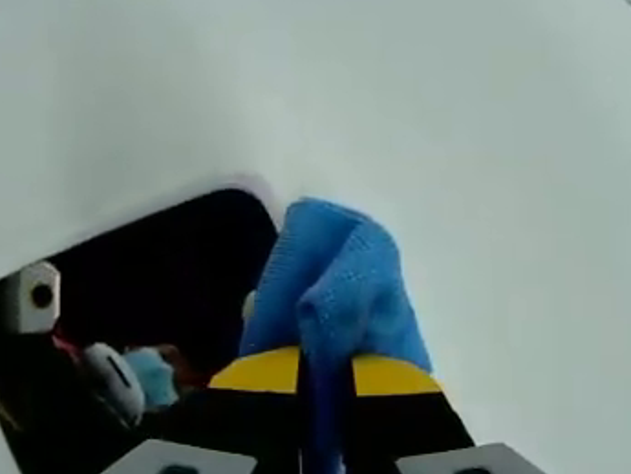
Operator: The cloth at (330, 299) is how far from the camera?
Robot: Around 0.106 metres.
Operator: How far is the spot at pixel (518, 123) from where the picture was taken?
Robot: Around 0.161 metres.
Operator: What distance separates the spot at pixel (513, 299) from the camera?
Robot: Around 0.146 metres.
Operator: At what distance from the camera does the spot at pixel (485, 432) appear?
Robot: Around 0.135 metres.
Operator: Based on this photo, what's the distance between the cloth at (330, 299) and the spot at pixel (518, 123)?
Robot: Around 0.128 metres.
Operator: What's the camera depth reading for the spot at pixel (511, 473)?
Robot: Around 0.054 metres.
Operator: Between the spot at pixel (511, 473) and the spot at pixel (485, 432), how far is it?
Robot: Around 0.096 metres.
